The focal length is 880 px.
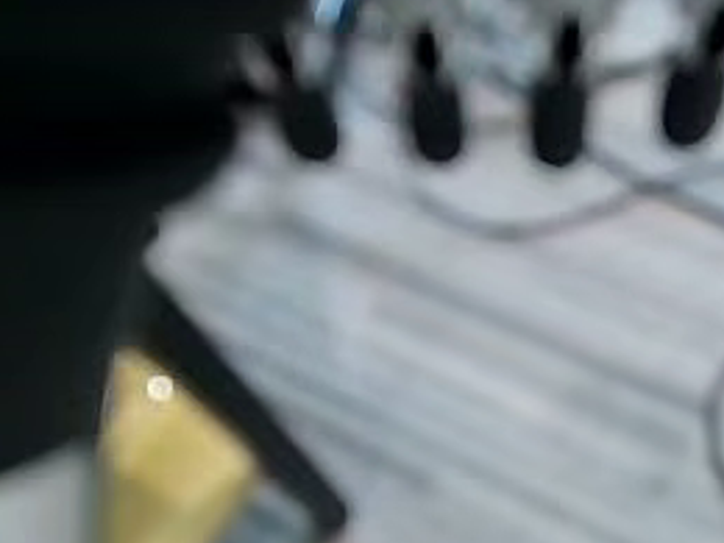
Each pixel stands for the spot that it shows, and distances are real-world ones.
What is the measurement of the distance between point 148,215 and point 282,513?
0.625 meters

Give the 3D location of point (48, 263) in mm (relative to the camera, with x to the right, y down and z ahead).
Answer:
(-24, -1, 76)

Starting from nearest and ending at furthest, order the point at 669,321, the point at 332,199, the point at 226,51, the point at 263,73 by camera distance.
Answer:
the point at 226,51 → the point at 263,73 → the point at 669,321 → the point at 332,199

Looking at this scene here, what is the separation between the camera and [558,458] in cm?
63.9

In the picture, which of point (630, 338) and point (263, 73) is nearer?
point (263, 73)

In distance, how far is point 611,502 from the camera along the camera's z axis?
2.001 ft

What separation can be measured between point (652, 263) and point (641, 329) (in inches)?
2.60

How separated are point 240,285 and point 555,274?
0.277m

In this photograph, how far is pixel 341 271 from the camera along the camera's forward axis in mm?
785

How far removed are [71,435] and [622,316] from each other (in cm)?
64.7

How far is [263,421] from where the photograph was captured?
0.497m

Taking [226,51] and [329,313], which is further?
[329,313]

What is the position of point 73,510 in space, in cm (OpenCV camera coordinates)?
(-2.9, 2.5, 9.6)

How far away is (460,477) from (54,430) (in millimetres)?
589

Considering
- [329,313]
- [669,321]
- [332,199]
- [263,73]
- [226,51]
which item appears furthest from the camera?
[332,199]

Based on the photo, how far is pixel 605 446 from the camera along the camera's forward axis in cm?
63.3

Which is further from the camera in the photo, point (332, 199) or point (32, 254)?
point (332, 199)

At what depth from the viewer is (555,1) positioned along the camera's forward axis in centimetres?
14.0

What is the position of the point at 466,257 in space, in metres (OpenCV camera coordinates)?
(0.092, -0.012, 0.761)

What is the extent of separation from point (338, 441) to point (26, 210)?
0.637 metres

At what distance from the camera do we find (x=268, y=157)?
881mm

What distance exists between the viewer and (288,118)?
0.522ft

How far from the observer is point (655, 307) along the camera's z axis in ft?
2.254
